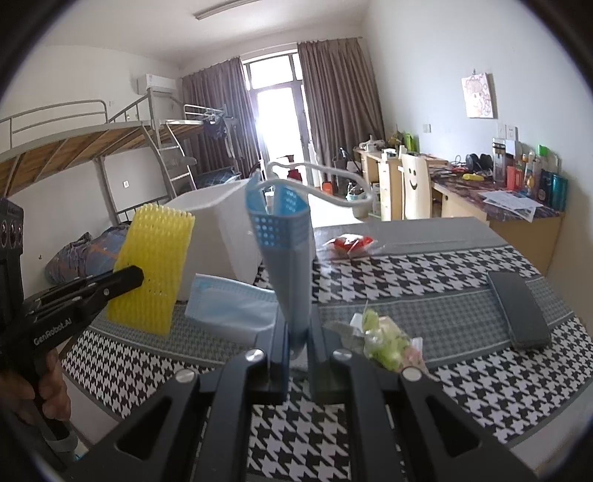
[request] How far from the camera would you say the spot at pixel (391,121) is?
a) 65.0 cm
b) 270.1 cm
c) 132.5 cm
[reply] b) 270.1 cm
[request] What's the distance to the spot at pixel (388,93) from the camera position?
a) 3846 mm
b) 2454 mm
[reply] b) 2454 mm
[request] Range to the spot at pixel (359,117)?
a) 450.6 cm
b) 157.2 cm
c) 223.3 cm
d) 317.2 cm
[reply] d) 317.2 cm
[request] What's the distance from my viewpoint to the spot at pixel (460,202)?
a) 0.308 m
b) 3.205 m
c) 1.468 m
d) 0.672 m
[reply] d) 0.672 m
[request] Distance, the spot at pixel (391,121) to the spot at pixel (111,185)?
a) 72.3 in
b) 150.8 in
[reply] b) 150.8 in
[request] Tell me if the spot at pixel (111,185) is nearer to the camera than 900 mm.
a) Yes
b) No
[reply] b) No
